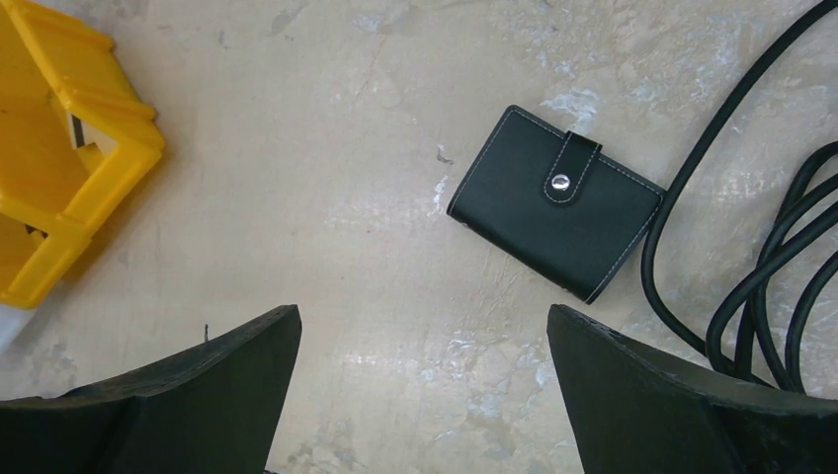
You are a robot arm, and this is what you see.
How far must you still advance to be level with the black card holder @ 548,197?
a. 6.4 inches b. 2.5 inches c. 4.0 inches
c.
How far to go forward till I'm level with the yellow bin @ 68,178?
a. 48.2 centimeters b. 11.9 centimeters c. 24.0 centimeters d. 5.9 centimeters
c.
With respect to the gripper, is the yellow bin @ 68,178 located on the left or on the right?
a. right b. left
b.
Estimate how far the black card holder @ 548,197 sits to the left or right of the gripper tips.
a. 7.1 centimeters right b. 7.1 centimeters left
a.
